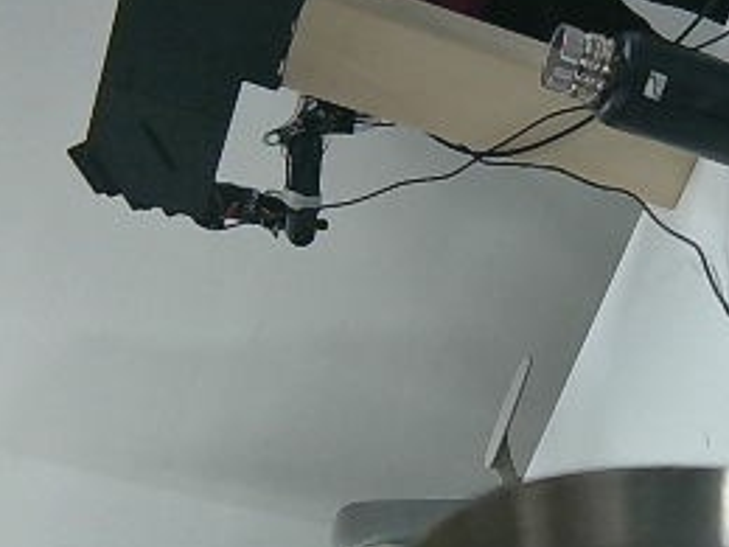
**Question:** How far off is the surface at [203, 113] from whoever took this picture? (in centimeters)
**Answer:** 122.9 centimeters

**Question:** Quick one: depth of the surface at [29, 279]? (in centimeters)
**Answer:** 277.1 centimeters

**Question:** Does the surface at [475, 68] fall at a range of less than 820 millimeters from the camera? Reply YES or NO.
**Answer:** NO

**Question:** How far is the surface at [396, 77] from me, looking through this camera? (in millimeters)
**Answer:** 1205 millimeters

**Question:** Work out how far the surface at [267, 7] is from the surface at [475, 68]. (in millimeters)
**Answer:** 190 millimeters

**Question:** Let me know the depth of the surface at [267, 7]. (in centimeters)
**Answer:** 117.8 centimeters

